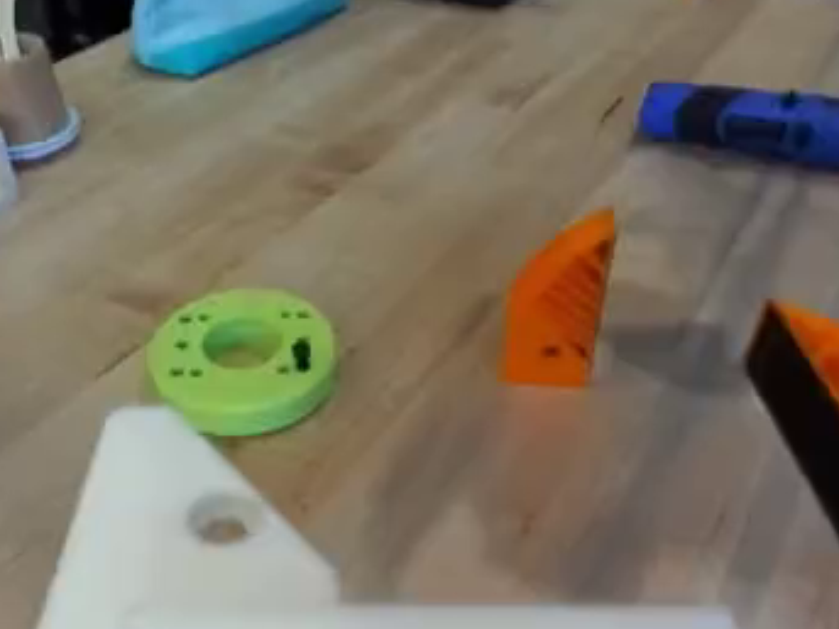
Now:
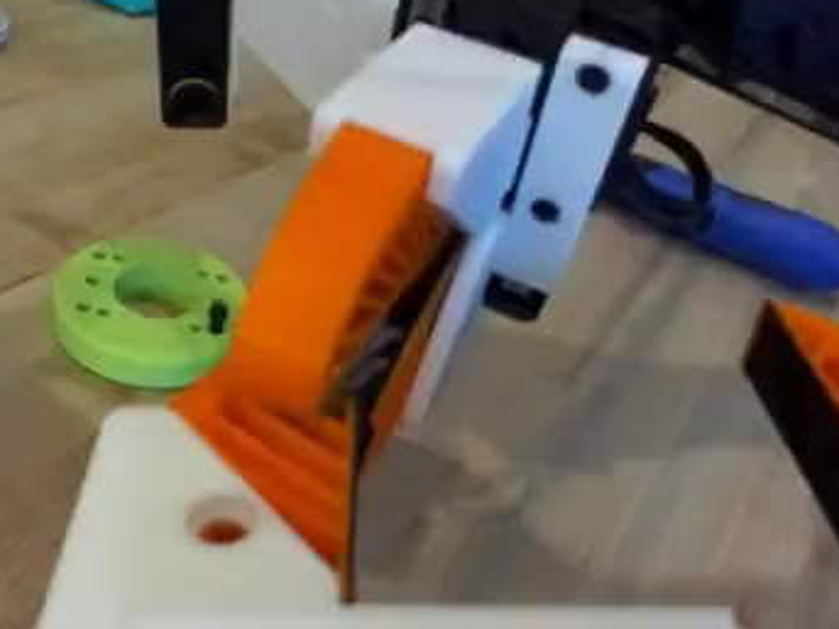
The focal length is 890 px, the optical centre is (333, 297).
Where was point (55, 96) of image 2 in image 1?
[130, 175]
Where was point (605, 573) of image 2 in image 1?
[740, 535]
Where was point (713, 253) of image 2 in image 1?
[820, 168]
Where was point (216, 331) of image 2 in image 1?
[303, 368]
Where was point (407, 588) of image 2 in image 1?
[530, 586]
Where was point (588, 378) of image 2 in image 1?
[696, 333]
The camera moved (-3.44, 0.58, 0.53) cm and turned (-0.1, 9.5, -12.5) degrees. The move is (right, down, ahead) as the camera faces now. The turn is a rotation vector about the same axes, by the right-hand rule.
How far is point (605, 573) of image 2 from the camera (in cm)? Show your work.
Match in image 1: (740, 535)
Lens distortion: small
Corrected for the turn = (740, 535) rotated by (0.1, -9.5, 12.5) degrees = (517, 583)
Shift in x = 517 - 605 = -88 px
Pixels from centre = 517 - 333 = 184 px
Depth = (focal length × move right - pixels from centre × move ahead) / shift = (890 × (-3.44) - 184 × 0.53) / (-88) = (-3061.6 - 97.52) / (-88) = -3159.12 / (-88) = 35.9 cm
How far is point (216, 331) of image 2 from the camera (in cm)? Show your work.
Match in image 1: (303, 368)
Lens distortion: small
Corrected for the turn = (303, 368) rotated by (0.1, -9.5, 12.5) degrees = (139, 343)
Shift in x = 139 - 216 = -77 px
Pixels from centre = 139 - 333 = -194 px
Depth = (focal length × move right - pixels from centre × move ahead) / shift = (890 × (-3.44) - (-194) × 0.53) / (-77) = (-3061.6 - (-102.82)) / (-77) = -2958.78 / (-77) = 38.4 cm
